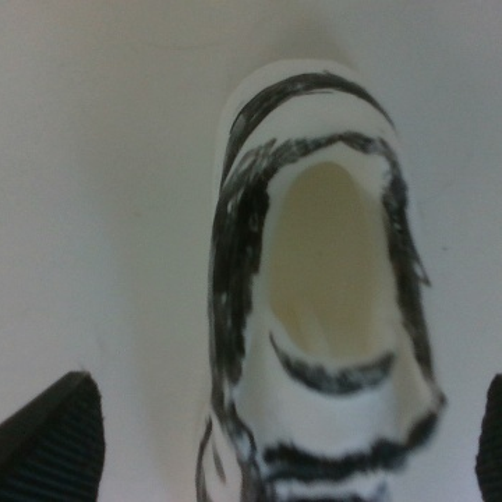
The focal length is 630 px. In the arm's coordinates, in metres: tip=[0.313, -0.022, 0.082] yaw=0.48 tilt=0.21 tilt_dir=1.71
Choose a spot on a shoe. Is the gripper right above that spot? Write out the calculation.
Shoe: at (325, 398)
Going straight down, the gripper lands at: (289, 424)
Error right in the image ≈ 0.007 m
Error up in the image ≈ 0.005 m
Image right, in the arm's axes = (cos(yaw), sin(yaw)) = (cos(0.48), sin(0.48)) = (0.887, 0.462)
Image up, in the arm's axes = (-sin(yaw), cos(yaw)) = (-0.462, 0.887)
Move = error right · image right + error up · image up = 0.007 · (0.887, 0.462) + 0.005 · (-0.462, 0.887) = (0.004, 0.008) m
New position = tip + move = (0.313, -0.022) + (0.004, 0.008) = (0.317, -0.014) m
Length of the move = √(0.004² + 0.008²) = 0.009 m
Lined up (within 0.02 m)? 0.009 < 0.02, so yes
